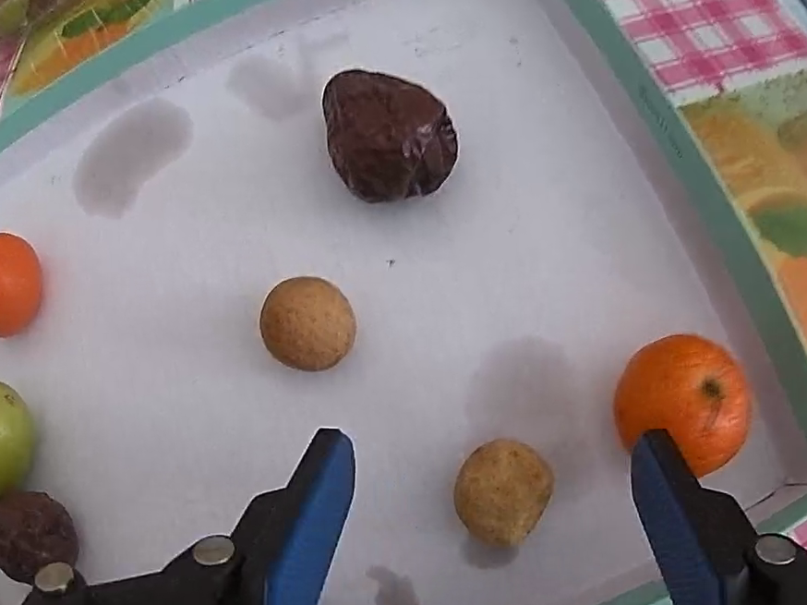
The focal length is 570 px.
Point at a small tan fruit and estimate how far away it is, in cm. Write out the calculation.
Location: (308, 329)
Endpoints: (307, 276), (307, 370)
Apparent size = 370 - 276 = 94 px
Actual size ≈ 2.5 cm
Distance from the camera = focal length · actual size / apparent size = 570 · 2.5 / 94 = 15.2 cm
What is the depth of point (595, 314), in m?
0.160
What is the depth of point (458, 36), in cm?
19.3
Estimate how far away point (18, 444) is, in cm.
13.3
